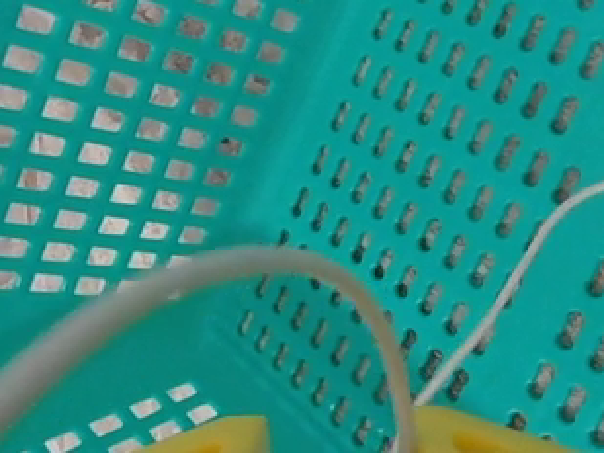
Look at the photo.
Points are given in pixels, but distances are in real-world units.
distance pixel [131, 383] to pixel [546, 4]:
16.3 centimeters
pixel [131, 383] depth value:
24.1 centimeters
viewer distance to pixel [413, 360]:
21.3 centimeters
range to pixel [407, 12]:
21.5 centimeters
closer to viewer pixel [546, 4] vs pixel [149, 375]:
pixel [546, 4]
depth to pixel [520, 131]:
19.3 centimeters
